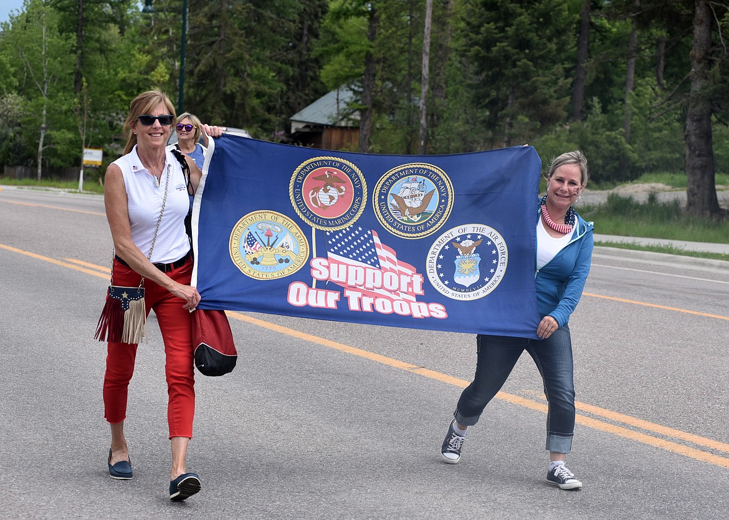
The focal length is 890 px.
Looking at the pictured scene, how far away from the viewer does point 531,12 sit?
39.3 meters

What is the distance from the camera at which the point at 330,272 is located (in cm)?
493

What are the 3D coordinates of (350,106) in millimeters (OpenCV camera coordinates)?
(-807, -8845, 51000)

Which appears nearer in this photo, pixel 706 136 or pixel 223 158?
pixel 223 158

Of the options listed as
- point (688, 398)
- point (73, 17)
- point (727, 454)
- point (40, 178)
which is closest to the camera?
point (727, 454)

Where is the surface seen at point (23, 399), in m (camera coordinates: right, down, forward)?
(-2.27, 0.93, 5.89)

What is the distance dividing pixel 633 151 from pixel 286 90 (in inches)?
1042

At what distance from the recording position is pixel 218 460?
15.8ft

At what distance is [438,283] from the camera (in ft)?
16.2

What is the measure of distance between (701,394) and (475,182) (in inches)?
113

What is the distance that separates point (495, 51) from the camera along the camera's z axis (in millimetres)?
39406

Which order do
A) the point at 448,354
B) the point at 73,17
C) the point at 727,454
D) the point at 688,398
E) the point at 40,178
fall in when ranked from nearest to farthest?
the point at 727,454 < the point at 688,398 < the point at 448,354 < the point at 40,178 < the point at 73,17

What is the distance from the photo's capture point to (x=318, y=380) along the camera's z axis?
6.62m

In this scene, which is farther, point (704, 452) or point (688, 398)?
point (688, 398)

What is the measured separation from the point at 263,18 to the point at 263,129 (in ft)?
29.6

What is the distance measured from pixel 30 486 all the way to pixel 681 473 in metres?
3.42

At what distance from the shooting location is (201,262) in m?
4.64

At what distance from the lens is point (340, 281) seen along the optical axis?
4.93 m

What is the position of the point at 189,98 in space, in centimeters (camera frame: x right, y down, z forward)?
(-1021, -941, 5156)

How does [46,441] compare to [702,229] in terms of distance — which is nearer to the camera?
[46,441]

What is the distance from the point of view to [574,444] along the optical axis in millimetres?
5363

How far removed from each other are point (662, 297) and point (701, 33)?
1694 centimetres

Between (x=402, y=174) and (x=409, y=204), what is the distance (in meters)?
0.18
